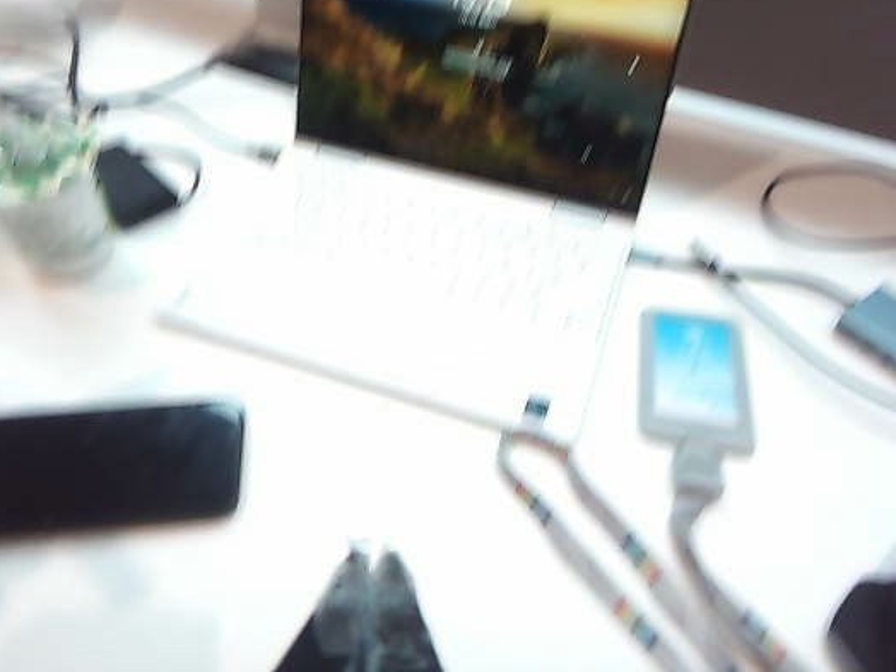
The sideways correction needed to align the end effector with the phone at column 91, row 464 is 198 mm to the left.
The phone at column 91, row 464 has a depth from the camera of 451 mm.
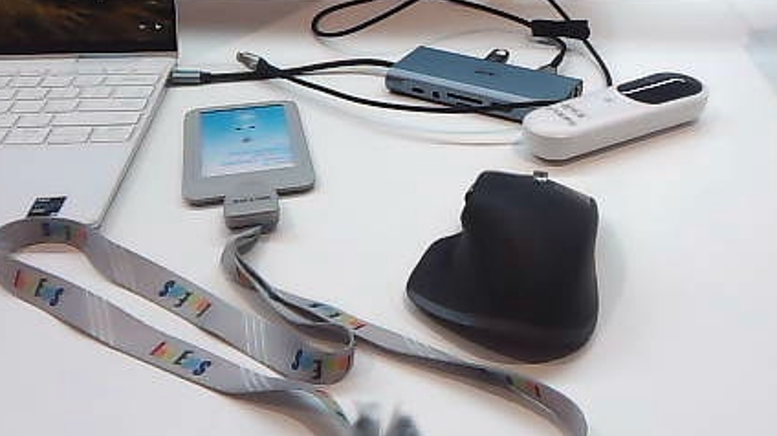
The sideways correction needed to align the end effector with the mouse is 27 mm to the right.
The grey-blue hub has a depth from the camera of 537 mm.
